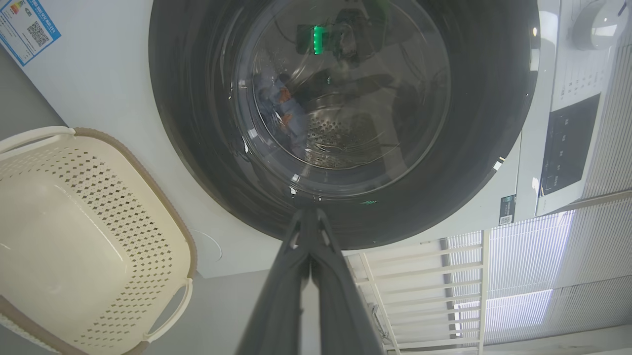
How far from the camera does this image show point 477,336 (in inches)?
87.66

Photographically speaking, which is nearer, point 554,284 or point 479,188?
point 479,188

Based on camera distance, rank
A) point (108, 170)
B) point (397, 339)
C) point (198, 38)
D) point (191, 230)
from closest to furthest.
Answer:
point (198, 38), point (108, 170), point (191, 230), point (397, 339)

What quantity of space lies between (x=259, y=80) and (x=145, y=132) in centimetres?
20.9

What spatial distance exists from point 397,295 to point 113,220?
2028 millimetres

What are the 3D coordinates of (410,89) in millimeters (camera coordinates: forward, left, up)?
(334, -129, 142)

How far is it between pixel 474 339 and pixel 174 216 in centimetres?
290.6

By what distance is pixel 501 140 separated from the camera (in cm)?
30.7

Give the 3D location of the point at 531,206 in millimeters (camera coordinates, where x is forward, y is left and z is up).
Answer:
(412, -376, -29)

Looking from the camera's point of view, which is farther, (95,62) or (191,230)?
(191,230)

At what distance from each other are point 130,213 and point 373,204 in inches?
16.90

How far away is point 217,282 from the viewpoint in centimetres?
67.4

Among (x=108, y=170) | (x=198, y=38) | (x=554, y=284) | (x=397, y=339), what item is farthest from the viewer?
(x=397, y=339)

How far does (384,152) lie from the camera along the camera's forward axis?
382mm

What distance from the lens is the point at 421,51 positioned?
1.010 ft

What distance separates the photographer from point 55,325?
322 mm

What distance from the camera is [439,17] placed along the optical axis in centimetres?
26.9

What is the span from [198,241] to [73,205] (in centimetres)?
22.1

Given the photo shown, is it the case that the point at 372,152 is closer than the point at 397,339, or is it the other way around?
the point at 372,152

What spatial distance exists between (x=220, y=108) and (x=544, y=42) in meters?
0.42

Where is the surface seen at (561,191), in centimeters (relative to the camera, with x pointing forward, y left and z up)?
(40.3, -42.5, -0.2)

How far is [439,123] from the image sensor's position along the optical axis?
1.094ft

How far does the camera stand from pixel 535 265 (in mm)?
1689
